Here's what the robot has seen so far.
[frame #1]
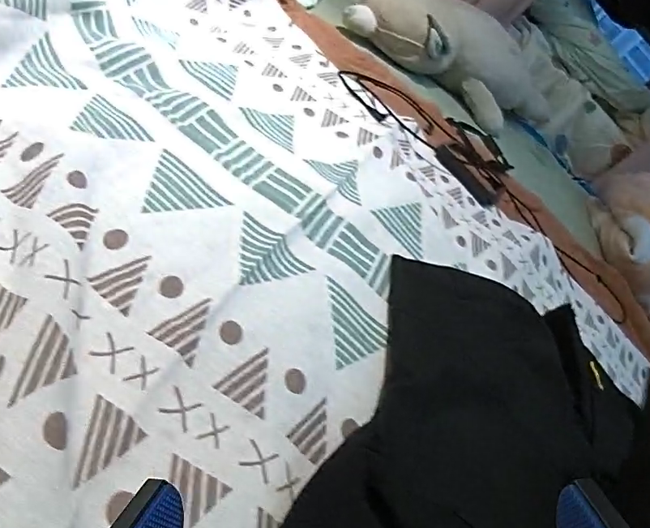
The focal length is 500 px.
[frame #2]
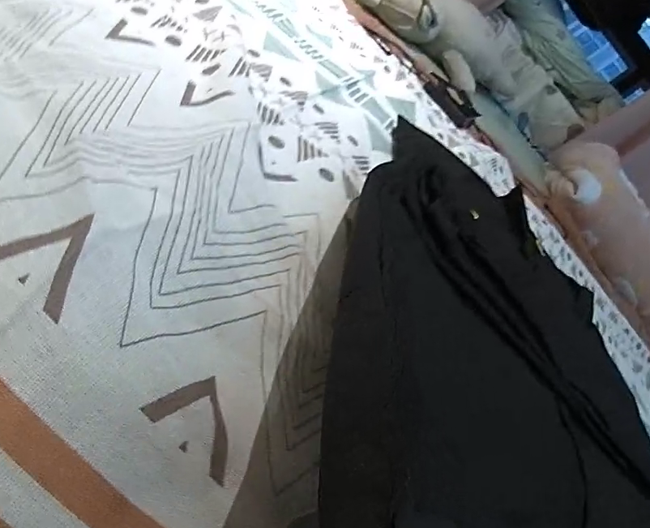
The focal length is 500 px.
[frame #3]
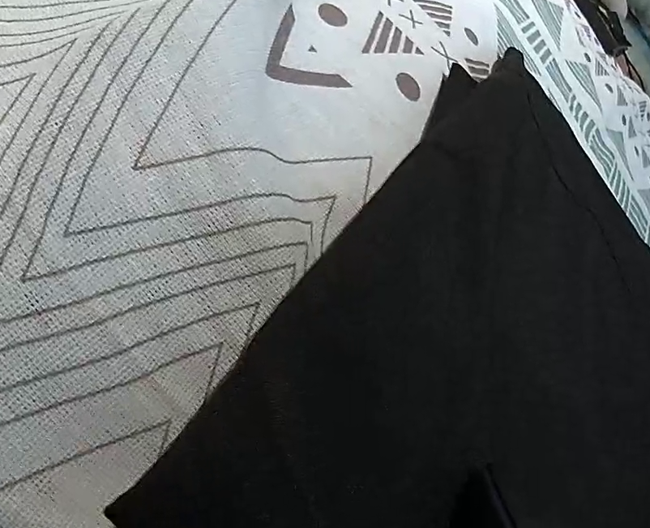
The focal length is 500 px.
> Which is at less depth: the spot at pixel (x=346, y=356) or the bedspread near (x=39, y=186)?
The bedspread near (x=39, y=186).
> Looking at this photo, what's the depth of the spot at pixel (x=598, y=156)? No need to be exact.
40 cm.
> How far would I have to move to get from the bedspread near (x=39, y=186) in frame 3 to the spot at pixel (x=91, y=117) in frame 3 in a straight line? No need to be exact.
2 cm.
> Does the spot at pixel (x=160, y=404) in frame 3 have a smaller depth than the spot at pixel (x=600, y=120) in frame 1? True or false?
True.
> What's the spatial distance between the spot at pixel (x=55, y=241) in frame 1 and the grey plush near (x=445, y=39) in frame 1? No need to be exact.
85 cm.
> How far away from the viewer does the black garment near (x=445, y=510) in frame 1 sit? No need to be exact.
25 cm.
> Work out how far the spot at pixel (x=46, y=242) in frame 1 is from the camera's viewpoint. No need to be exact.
22 cm.
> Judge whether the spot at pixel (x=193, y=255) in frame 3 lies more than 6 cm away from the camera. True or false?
True.
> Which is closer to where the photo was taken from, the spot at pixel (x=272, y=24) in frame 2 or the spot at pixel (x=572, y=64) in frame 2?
The spot at pixel (x=272, y=24) in frame 2.
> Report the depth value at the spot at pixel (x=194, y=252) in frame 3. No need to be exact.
11 cm.
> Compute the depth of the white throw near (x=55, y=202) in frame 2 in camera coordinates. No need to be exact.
18 cm.
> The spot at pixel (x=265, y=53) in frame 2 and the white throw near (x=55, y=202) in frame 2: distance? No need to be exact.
36 cm.
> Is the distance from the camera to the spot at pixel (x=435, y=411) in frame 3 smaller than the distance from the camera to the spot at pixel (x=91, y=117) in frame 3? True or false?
False.
